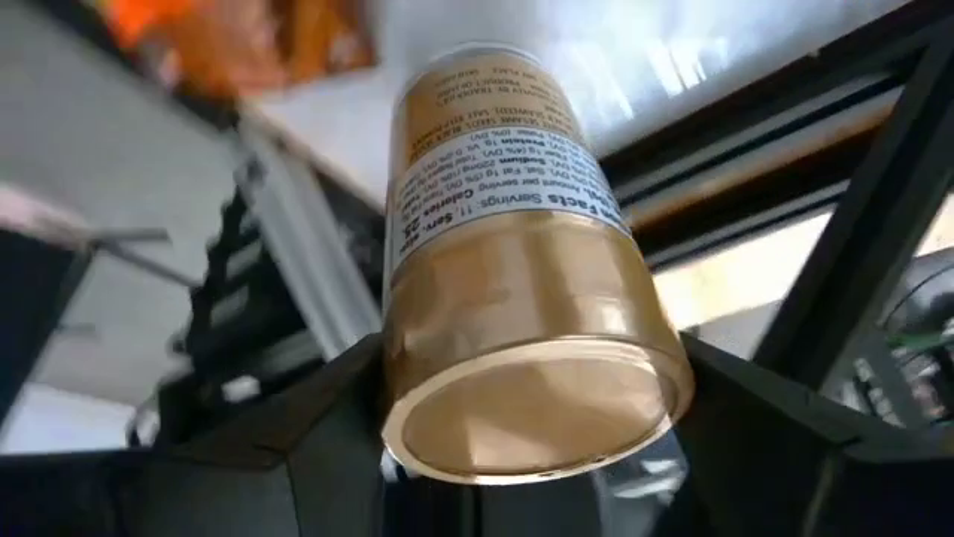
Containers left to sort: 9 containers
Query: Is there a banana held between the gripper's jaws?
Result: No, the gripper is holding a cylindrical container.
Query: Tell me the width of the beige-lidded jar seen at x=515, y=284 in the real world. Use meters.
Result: 0.056 meters
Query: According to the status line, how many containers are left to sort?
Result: There are 9 containers left to sort.
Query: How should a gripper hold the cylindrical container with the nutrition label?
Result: Grip firmly around its sides
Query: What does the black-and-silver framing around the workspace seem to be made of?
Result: Metal
